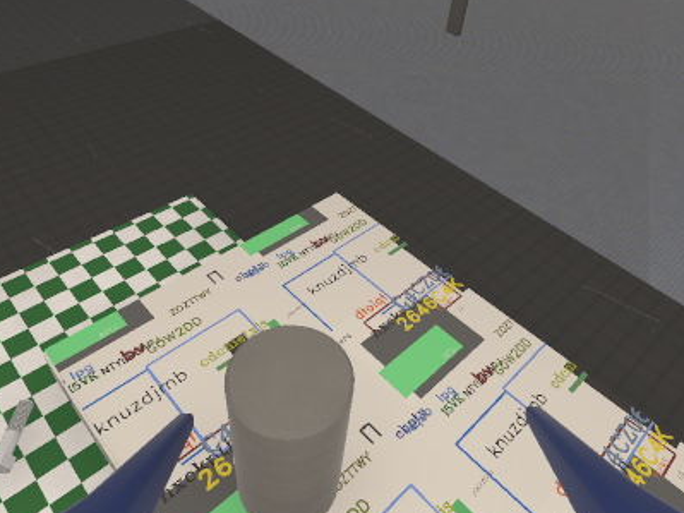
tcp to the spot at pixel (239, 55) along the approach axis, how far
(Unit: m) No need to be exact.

0.28

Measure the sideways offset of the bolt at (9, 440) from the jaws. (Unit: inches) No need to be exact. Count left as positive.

4

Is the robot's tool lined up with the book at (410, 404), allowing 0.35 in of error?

Nope.

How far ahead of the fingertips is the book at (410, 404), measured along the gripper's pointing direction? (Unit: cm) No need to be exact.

3

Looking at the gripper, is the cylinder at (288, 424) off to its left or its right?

left

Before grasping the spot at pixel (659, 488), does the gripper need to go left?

Nope.

